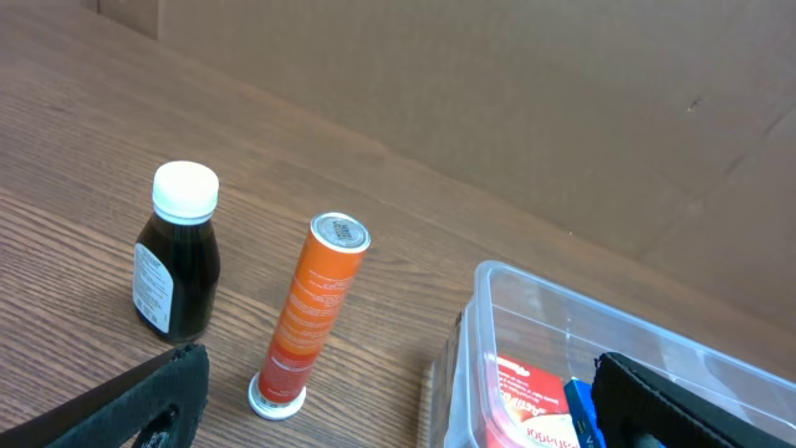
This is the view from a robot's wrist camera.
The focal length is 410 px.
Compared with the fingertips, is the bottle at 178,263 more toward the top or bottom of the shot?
top

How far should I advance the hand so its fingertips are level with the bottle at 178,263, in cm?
11.3

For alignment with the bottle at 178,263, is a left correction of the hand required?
yes

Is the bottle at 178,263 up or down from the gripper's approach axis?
down

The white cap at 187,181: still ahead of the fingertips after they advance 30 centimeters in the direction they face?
no

